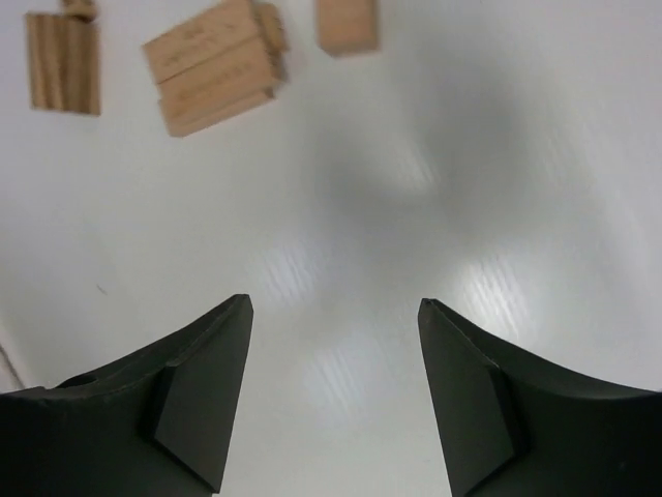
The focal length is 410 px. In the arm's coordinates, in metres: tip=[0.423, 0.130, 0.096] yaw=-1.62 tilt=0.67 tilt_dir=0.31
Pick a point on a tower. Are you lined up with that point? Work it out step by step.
Tower: pixel (212, 67)
Going straight down, the gripper lands at: (382, 246)
Gap right in the image ≈ -0.095 m
Gap up in the image ≈ 0.106 m
Image right, in the arm's axes = (cos(yaw), sin(yaw)) = (cos(-1.62), sin(-1.62)) = (-0.049, -0.999)
Image up, in the arm's axes = (-sin(yaw), cos(yaw)) = (0.999, -0.049)
Move = gap right × image right + gap up × image up = -0.095 × (-0.049, -0.999) + 0.106 × (0.999, -0.049) = (0.111, 0.090) m
New position = tip + move = (0.423, 0.130) + (0.111, 0.090) = (0.534, 0.220) m
Length of the move = √(0.111² + 0.090²) = 0.143 m
Lined up (within 0.02 m)? 0.143 ≥ 0.02, so no
